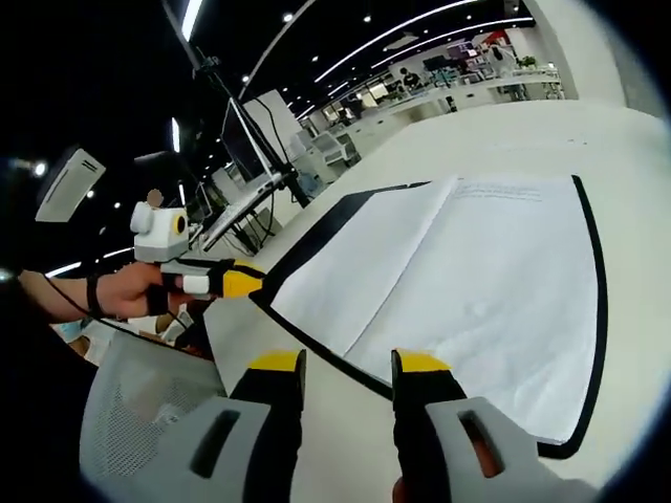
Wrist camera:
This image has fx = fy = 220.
> closest to cam between point x=262, y=167 and point x=336, y=321?
Point x=336, y=321.
> Where along the depth axis is point x=193, y=369, counting from the camera, in mm?
247 mm.
> depth from camera for point x=331, y=110
In mm, please.
4711 mm.
